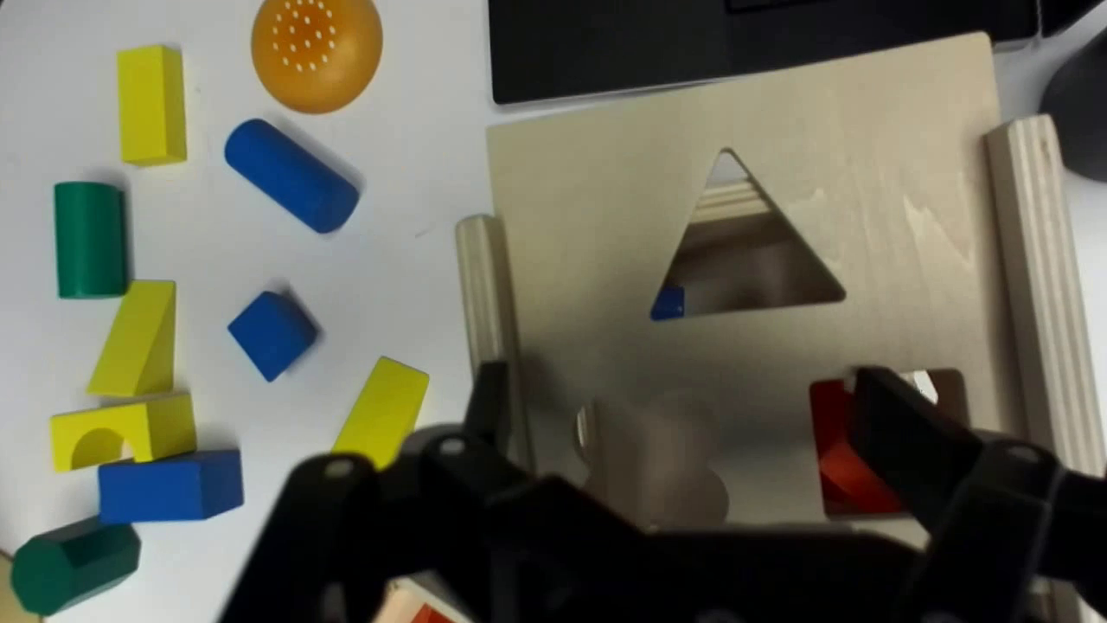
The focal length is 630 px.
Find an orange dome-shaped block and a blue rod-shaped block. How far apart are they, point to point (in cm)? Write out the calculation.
Orange dome-shaped block: at (317, 54), depth ~ 31.3 cm
Blue rod-shaped block: at (292, 175), depth ~ 30.4 cm
Offset across the image ~ 6.2 cm
Depth offset = 31.3 - 30.4 = 0.9 cm
Distance = sqrt(offset across the image**2 + depth offset**2) = sqrt(6.2**2 + 0.9**2) = 6.3 cm
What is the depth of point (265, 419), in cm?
33.7
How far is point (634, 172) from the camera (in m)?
0.167
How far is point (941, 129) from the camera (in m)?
0.153
